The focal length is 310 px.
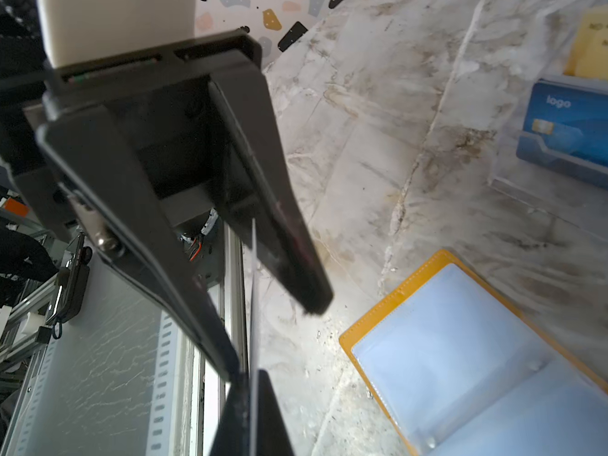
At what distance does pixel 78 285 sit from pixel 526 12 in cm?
73.8

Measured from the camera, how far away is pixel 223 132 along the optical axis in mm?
111

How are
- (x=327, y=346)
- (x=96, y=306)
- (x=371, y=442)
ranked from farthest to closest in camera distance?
(x=96, y=306), (x=327, y=346), (x=371, y=442)

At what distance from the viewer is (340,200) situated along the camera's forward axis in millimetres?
320

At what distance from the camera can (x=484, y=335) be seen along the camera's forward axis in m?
0.210

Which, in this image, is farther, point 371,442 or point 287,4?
point 287,4

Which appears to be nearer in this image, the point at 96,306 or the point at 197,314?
the point at 197,314

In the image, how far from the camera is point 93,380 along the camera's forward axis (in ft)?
1.372

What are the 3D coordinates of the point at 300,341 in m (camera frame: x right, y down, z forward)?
(-0.006, 0.093, 0.281)

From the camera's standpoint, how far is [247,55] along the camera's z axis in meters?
0.126

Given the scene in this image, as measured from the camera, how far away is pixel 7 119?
0.082 meters

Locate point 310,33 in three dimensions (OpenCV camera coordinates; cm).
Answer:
(0.7, -28.9, 48.1)

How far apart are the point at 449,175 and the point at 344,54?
23.3cm

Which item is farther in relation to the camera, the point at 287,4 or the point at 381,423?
the point at 287,4

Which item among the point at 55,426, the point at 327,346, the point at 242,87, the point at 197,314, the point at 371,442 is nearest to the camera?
the point at 197,314

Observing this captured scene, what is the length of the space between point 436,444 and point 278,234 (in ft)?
0.575

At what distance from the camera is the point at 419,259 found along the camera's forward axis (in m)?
0.259

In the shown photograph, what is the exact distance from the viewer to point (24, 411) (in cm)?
49.6

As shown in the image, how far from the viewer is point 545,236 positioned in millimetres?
226

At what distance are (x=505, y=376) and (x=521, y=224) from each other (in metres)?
0.093

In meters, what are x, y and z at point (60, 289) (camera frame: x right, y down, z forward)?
(-0.480, 0.115, 0.537)

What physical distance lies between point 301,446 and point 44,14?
28.3 cm

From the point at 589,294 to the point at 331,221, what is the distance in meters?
0.176
